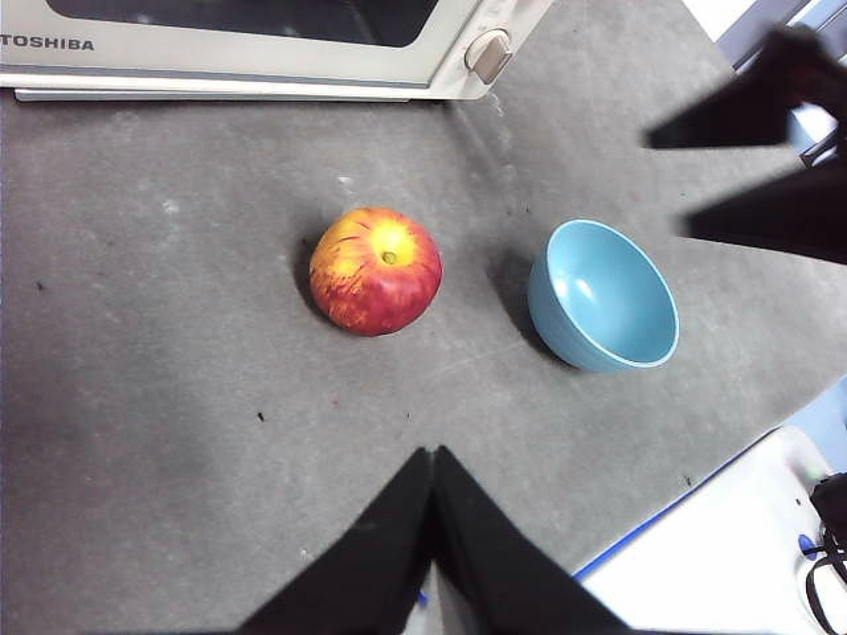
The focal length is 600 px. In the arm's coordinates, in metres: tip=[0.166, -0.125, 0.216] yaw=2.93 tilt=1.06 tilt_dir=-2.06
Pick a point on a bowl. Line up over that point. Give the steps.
Bowl: pixel (601, 300)
Going straight down, the gripper lands at: (239, 630)
Offset right in the image ≈ 0.238 m
Offset up in the image ≈ 0.252 m
Image right, in the arm's axes = (cos(yaw), sin(yaw)) = (cos(2.93), sin(2.93)) = (-0.978, 0.210)
Image up, in the arm's axes = (-sin(yaw), cos(yaw)) = (-0.210, -0.978)
Move = offset right * image right + offset up * image up = 0.238 * (-0.978, 0.210) + 0.252 * (-0.210, -0.978) = (-0.286, -0.196) m
New position = tip + move = (0.166, -0.125) + (-0.286, -0.196) = (-0.120, -0.321) m
Length of the move = sqrt((-0.286)^2 + (-0.196)^2) = 0.347 m
Lined up before the move (within 0.02 m)? 0.347 >= 0.02, so no
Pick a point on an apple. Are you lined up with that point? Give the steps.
Apple: pixel (375, 267)
Going straight down, the gripper lands at: (239, 630)
Offset right in the image ≈ 0.027 m
Offset up in the image ≈ 0.166 m
Image right, in the arm's axes = (cos(yaw), sin(yaw)) = (cos(2.93), sin(2.93)) = (-0.978, 0.210)
Image up, in the arm's axes = (-sin(yaw), cos(yaw)) = (-0.210, -0.978)
Move = offset right * image right + offset up * image up = 0.027 * (-0.978, 0.210) + 0.166 * (-0.210, -0.978) = (-0.061, -0.157) m
New position = tip + move = (0.166, -0.125) + (-0.061, -0.157) = (0.105, -0.282) m
Length of the move = sqrt((-0.061)^2 + (-0.157)^2) = 0.168 m
Lined up (within 0.02 m)? 0.168 >= 0.02, so no
